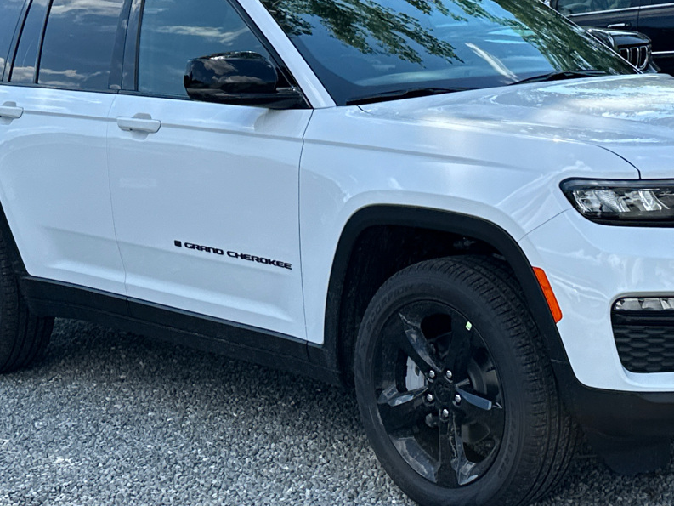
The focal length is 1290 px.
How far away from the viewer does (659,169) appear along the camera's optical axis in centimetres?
359

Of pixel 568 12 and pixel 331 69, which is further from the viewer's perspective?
pixel 568 12

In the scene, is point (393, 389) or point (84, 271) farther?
point (84, 271)

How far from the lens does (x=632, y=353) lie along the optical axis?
3.68 metres

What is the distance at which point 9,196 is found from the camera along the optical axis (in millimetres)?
5856

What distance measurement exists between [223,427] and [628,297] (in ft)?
7.09

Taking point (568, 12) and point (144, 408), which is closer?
point (144, 408)

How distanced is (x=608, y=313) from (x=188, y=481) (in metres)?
1.81

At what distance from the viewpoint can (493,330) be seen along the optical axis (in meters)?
3.87

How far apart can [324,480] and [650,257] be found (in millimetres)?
1608

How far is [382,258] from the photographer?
4439 mm

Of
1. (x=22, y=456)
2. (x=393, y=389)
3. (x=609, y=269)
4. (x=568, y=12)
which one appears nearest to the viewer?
(x=609, y=269)

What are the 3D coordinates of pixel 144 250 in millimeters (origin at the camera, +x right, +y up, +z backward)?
(-760, 13, -5170)

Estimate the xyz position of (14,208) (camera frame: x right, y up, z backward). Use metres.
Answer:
(-1.43, 0.20, -5.85)

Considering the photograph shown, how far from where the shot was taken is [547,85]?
15.5ft

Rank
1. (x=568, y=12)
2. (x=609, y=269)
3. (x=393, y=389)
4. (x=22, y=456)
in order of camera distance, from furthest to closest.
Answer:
(x=568, y=12), (x=22, y=456), (x=393, y=389), (x=609, y=269)

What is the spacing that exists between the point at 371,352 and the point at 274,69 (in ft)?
3.45

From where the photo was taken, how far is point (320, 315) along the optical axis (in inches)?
176

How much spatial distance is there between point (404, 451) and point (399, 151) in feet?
3.27

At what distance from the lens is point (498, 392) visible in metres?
4.00

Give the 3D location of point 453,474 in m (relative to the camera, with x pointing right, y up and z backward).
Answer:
(0.37, -0.71, -4.19)

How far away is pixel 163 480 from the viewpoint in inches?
188

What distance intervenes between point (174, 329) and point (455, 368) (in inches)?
57.3
